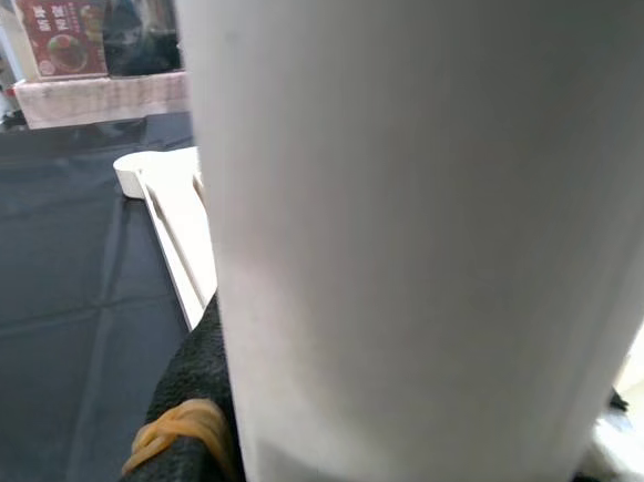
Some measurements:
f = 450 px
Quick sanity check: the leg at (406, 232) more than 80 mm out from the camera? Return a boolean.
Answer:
false
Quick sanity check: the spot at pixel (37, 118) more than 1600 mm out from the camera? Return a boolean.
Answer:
false
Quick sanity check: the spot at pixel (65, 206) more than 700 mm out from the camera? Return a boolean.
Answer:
false
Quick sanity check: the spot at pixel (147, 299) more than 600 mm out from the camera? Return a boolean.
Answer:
false
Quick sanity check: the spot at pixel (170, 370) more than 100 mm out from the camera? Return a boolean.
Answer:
false
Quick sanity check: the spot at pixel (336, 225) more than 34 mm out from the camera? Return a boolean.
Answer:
true
